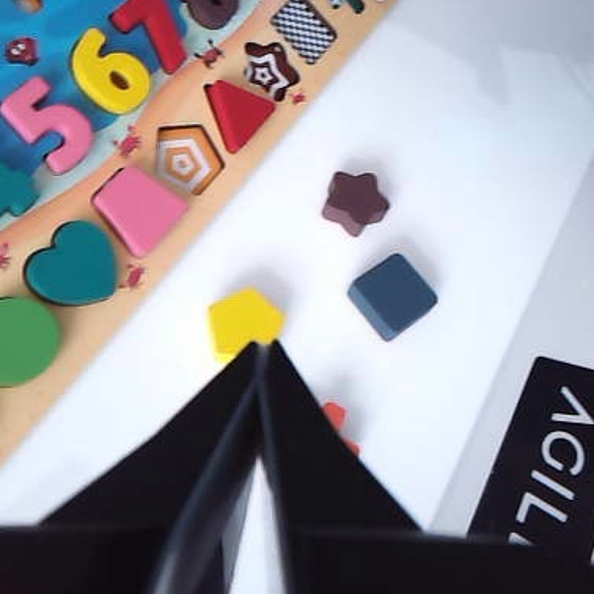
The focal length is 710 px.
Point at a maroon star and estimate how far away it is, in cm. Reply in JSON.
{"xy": [354, 205], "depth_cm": 35.5}
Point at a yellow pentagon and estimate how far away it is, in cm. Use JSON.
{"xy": [245, 318], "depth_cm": 31.7}
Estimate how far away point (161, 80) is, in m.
0.341
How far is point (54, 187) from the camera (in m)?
0.302
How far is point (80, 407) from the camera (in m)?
0.291
